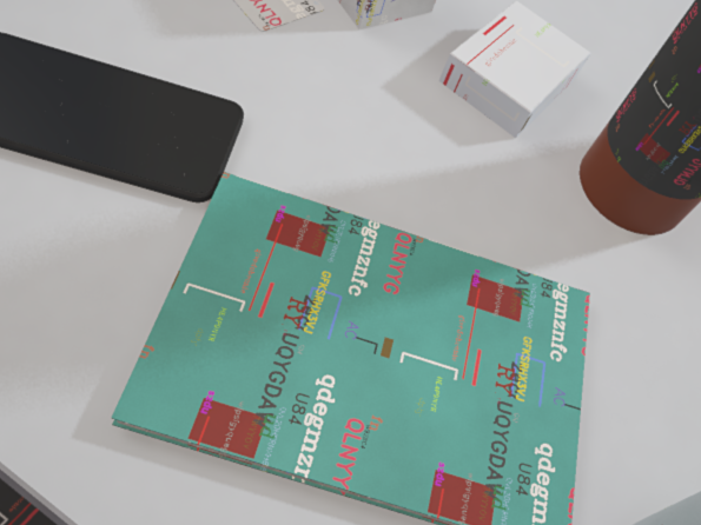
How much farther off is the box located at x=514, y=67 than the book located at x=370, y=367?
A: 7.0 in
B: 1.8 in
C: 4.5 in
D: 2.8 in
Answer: C: 4.5 in
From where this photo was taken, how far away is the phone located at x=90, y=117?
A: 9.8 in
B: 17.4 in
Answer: B: 17.4 in
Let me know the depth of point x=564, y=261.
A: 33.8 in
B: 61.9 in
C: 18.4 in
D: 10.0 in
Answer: C: 18.4 in
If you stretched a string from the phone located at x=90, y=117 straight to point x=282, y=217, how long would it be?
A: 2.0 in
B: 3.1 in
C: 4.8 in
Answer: C: 4.8 in
